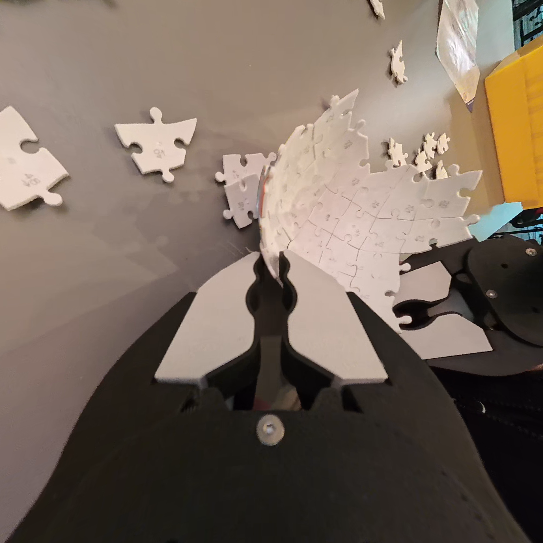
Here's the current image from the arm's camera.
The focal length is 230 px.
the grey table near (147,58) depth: 12 centimeters
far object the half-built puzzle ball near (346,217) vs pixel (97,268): The half-built puzzle ball near (346,217)
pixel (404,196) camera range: 15 centimeters
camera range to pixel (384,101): 24 centimeters
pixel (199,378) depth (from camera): 6 centimeters
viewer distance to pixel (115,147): 11 centimeters
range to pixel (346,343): 7 centimeters
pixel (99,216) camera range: 11 centimeters
